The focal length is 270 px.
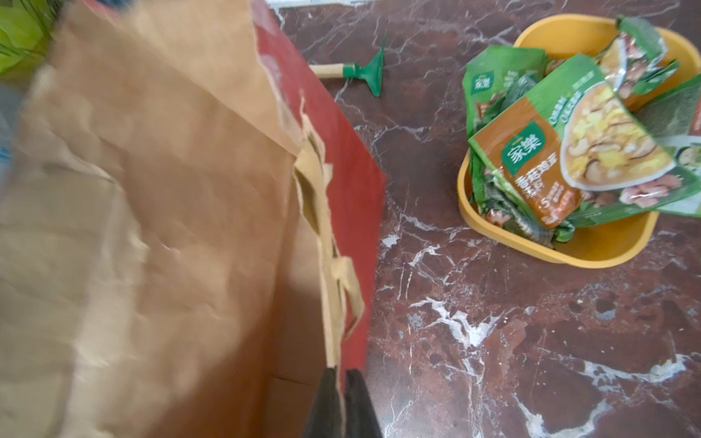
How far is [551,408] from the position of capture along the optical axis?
283 mm

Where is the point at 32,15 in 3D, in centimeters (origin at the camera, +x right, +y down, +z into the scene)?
(-37.1, -22.1, 30.5)

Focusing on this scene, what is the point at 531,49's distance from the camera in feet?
1.004

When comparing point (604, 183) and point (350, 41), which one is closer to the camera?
point (604, 183)

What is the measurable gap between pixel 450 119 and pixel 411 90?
0.070 metres

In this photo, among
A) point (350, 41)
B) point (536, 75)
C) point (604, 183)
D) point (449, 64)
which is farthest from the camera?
point (350, 41)

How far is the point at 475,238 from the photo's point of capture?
33.7 centimetres

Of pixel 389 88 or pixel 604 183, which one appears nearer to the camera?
pixel 604 183

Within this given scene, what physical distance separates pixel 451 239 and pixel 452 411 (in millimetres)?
179

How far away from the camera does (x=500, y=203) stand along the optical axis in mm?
283

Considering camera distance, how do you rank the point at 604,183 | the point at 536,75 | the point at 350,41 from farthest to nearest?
1. the point at 350,41
2. the point at 536,75
3. the point at 604,183

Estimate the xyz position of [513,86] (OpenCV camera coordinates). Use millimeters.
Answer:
(172, -131, 298)

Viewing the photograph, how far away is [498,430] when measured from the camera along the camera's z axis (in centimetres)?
28.6

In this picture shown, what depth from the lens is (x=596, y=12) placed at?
1.231 feet

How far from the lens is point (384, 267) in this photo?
349 millimetres

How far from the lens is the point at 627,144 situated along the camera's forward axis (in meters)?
0.266

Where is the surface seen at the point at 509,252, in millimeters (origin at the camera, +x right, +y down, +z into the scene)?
(186, 37, 325)

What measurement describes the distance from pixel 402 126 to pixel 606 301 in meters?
0.299

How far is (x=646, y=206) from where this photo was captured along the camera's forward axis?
0.252 m

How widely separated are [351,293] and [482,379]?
11.44 inches

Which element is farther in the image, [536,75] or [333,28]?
[333,28]

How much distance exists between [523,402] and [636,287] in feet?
0.537

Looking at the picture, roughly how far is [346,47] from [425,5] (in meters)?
0.134
